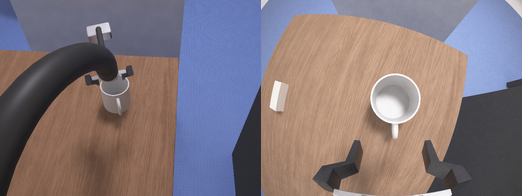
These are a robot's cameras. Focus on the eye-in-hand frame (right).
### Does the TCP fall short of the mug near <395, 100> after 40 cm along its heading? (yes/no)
no

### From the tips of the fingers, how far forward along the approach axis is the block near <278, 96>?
13.8 cm

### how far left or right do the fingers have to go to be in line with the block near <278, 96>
34.8 cm to the left

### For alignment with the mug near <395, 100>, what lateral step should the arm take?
0.7 cm to the right

